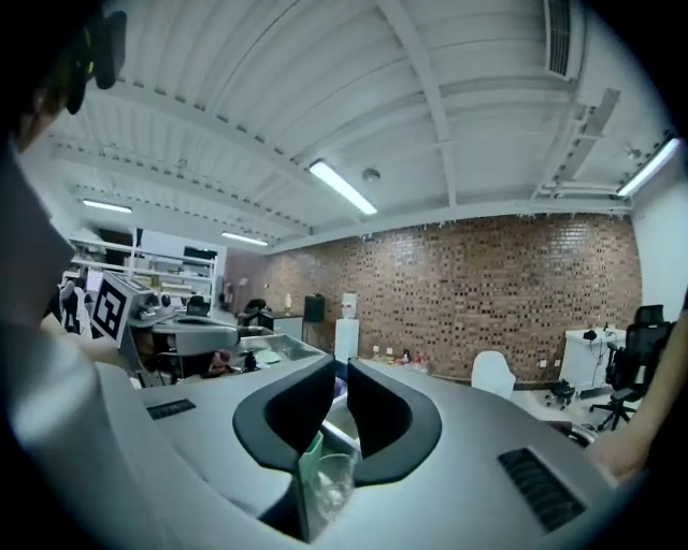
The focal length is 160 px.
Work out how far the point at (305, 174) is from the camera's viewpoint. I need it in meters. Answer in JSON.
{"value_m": 2.69}
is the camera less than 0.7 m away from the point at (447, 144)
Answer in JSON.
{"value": false}
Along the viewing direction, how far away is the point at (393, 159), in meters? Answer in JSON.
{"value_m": 2.28}
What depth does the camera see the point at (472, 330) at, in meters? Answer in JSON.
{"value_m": 2.46}
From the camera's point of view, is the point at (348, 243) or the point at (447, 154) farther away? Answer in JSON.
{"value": "point at (348, 243)"}
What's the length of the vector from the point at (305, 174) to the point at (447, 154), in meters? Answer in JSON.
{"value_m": 2.36}
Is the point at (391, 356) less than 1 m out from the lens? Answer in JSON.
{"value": false}
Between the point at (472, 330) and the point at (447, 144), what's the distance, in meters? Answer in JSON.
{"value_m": 3.09}
